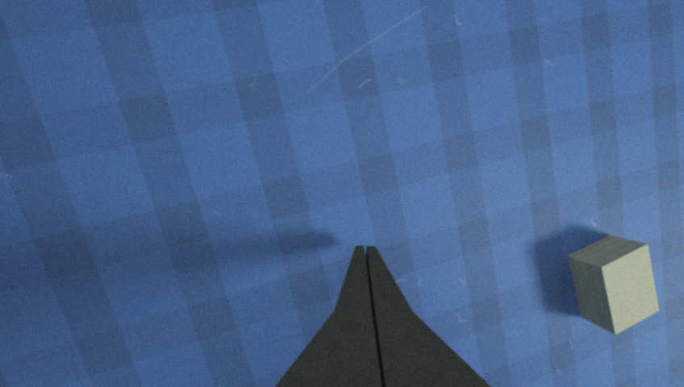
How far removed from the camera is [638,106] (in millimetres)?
127

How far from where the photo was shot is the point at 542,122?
0.118 meters

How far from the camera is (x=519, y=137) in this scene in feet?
0.383

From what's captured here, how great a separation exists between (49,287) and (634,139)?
0.714 feet

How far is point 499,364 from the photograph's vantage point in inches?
5.00

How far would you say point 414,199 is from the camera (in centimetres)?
11.0

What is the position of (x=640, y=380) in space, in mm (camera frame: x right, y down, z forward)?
(142, 89, 146)

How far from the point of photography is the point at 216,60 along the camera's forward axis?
9.2 centimetres

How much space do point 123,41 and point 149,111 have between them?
20 mm

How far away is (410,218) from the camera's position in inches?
4.36

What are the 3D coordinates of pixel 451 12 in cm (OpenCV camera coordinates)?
(3.8, -6.2, 10.5)

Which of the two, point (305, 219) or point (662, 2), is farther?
point (662, 2)

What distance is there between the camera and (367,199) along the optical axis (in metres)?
0.107

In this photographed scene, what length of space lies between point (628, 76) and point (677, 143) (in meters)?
0.040

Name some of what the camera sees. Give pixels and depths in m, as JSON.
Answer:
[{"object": "block", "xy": [614, 283], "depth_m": 0.117}]

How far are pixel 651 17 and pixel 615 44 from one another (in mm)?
21
